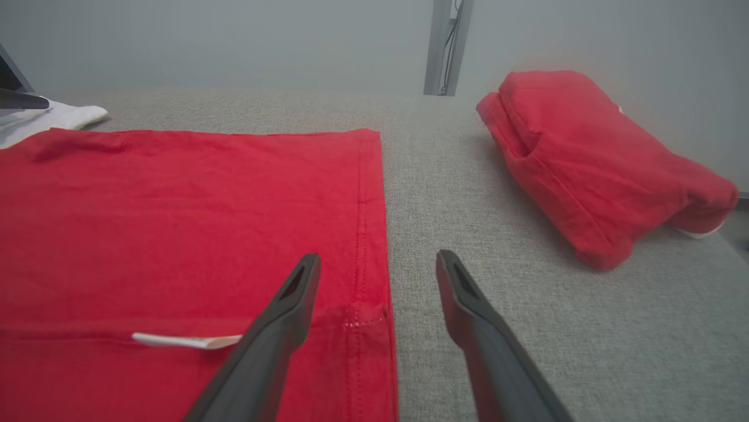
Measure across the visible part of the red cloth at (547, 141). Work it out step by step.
Physical span: about 14.2 cm
Edge pixels: (486, 96), (660, 224)
Span in the image = sqrt((660 - 486)^2 + (224 - 96)^2) = 216 px
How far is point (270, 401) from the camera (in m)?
0.063
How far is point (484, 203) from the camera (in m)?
0.201
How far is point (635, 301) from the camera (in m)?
0.153
